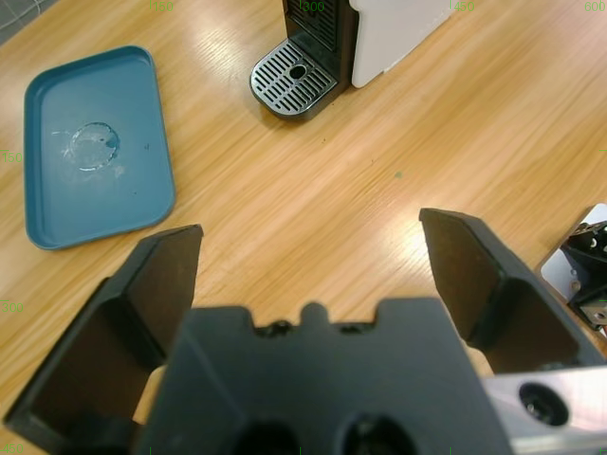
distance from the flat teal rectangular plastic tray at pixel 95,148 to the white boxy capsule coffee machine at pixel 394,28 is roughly 14 inches
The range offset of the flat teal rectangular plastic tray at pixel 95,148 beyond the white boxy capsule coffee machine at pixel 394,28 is 2 inches.
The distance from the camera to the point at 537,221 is 12 inches.
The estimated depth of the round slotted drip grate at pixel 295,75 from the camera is 12 inches.
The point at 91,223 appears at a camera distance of 12 inches.
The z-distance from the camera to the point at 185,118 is 13 inches.
